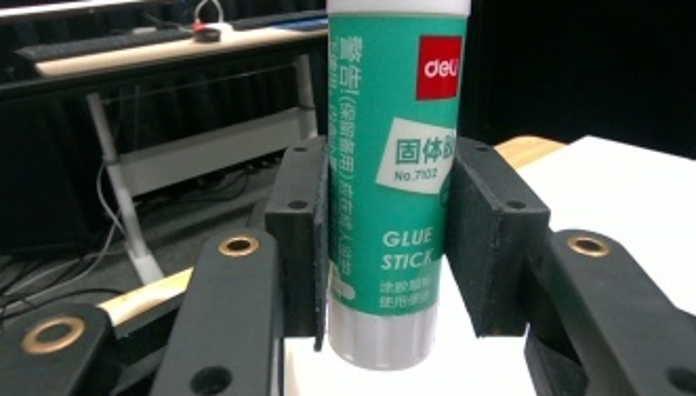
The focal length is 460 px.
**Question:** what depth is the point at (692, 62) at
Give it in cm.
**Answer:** The point at (692, 62) sits about 89.4 centimetres away.

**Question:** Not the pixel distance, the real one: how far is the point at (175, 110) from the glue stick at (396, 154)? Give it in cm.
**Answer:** Roughly 195.5 centimetres.

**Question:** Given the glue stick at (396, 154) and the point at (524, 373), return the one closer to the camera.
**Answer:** Pretty sure it's the glue stick at (396, 154).

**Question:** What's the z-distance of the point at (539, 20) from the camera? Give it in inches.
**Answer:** 48.8 inches from the camera.

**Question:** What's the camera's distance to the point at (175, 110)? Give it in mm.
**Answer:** Depth: 1865 millimetres.

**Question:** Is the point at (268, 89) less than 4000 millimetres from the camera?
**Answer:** yes

